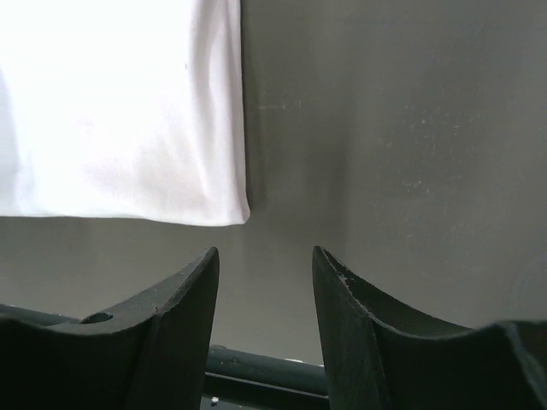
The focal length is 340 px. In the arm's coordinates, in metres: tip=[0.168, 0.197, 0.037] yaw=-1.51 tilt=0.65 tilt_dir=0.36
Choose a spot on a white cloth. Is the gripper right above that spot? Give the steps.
White cloth: pixel (122, 100)
Where the gripper would land: (277, 232)
Gap right in the picture ≈ -0.079 m
Gap up in the picture ≈ 0.066 m
Picture right, in the arm's axes = (cos(yaw), sin(yaw)) = (cos(-1.51), sin(-1.51)) = (0.061, -0.998)
Picture up, in the arm's axes = (-sin(yaw), cos(yaw)) = (0.998, 0.061)
Move = gap right × picture right + gap up × picture up = -0.079 × (0.061, -0.998) + 0.066 × (0.998, 0.061) = (0.061, 0.083) m
Target = tip + move = (0.168, 0.197) + (0.061, 0.083) = (0.229, 0.280) m
Distance to move = √(0.061² + 0.083²) = 0.103 m
Lined up (within 0.02 m)? 0.103 ≥ 0.02, so no
